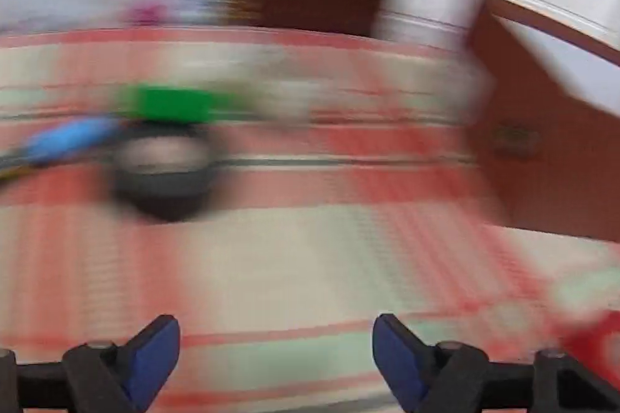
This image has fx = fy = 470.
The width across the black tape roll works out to 6 cm.
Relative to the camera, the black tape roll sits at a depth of 25 cm.
